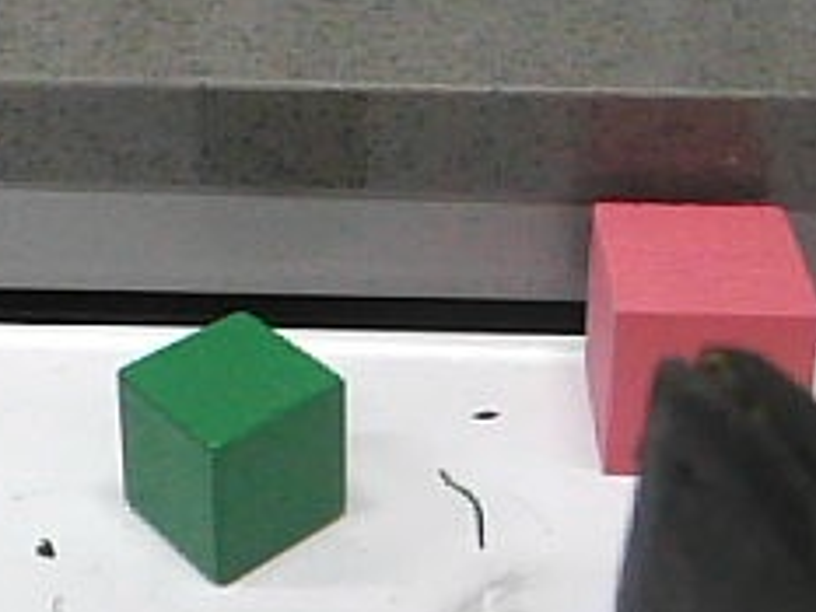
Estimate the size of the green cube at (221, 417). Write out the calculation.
Real size: about 6.5 cm
Opposite edges: (177, 344), (294, 539)
Size in pixels = sqrt((294 - 177)^2 + (539 - 344)^2) = 227 px
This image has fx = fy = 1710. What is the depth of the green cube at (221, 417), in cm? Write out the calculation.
Depth = focal length * real size / size in pixels = 1710 * 6.5 / 227 = 49.0 cm
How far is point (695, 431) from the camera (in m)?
0.106
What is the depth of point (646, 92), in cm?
54.6
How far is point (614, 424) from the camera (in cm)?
51.9
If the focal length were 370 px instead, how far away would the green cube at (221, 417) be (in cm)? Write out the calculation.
Depth = focal length * real size / size in pixels = 370 * 6.5 / 227 = 10.6 cm
